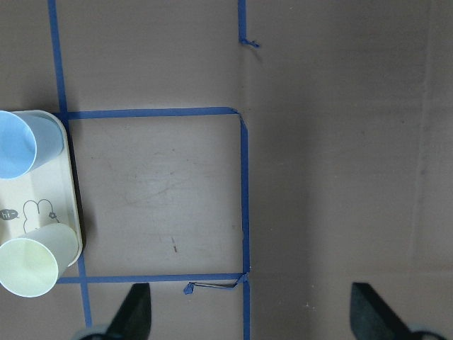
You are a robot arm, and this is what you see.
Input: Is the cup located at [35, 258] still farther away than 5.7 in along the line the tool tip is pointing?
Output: Yes.
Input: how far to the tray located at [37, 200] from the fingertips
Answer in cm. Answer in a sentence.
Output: Measured at the fingertips, my distance to the tray located at [37, 200] is 41.3 cm.
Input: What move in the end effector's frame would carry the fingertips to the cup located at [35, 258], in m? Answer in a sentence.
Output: The gripper should go 0.280 m left, 0.096 m down and 0.280 m forward.
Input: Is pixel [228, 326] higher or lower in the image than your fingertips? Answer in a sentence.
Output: Pixel [228, 326] is lower in the image.
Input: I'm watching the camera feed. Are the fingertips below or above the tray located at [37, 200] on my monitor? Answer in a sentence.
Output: In the image, the fingertips are below the tray located at [37, 200].
